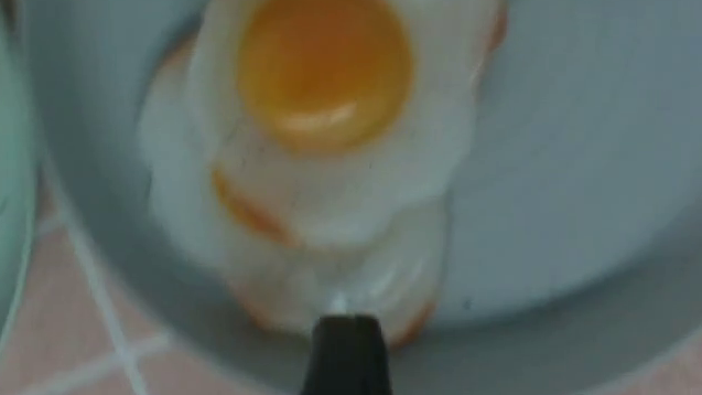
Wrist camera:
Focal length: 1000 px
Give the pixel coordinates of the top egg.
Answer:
(330, 68)
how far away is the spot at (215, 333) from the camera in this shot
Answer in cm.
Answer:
24.1 centimeters
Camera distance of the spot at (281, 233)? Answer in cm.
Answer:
24.0 centimeters
